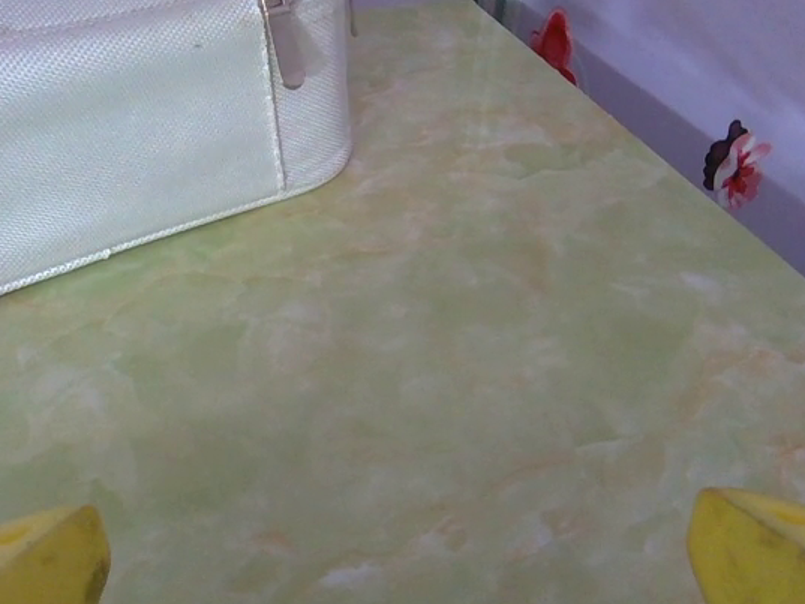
How far is the bag @ (113,95) in front of your fingers, counting only the gripper's forward direction?
(A) 8.4 centimeters
(B) 18.7 centimeters
(C) 12.5 centimeters
C
The bag @ (113,95) sideways from the fingers: how far?
(A) right: 8.8 centimeters
(B) left: 8.8 centimeters
B
